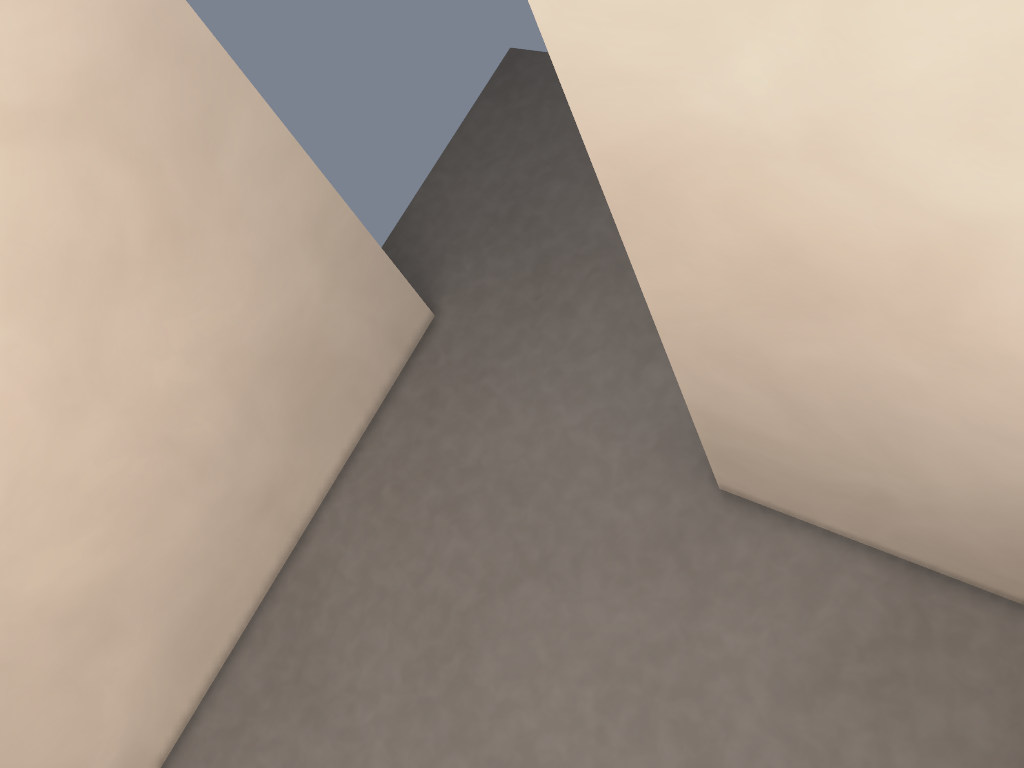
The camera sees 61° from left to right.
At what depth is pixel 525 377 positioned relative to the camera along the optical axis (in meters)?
2.145

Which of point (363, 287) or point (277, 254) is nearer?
point (277, 254)

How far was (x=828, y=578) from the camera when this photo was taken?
5.528ft

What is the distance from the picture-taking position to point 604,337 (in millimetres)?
2119

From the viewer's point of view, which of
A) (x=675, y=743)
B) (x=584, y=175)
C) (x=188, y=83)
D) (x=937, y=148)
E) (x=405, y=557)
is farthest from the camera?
(x=584, y=175)

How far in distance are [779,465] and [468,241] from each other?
1.197 metres

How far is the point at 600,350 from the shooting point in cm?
210.6

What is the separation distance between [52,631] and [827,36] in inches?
65.27

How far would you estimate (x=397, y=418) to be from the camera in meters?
2.221

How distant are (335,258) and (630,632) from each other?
3.421 feet

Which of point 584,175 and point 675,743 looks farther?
point 584,175

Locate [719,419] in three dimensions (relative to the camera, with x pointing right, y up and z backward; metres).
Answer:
(0.358, -0.061, -1.488)

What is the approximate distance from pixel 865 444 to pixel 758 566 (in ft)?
1.756

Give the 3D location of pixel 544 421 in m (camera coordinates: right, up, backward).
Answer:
(0.078, -0.090, -2.068)

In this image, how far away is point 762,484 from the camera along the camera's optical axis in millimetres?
1679

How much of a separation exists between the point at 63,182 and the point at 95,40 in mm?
231

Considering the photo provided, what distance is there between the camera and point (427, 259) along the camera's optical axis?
2443 mm

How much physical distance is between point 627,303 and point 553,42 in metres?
1.340

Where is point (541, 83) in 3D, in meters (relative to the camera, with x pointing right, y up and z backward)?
(0.090, 0.913, -2.618)

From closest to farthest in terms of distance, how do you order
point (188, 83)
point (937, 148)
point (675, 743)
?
point (937, 148) < point (188, 83) < point (675, 743)

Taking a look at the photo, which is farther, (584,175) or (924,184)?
(584,175)

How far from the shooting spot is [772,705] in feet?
5.300

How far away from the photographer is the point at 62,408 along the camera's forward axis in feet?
4.988
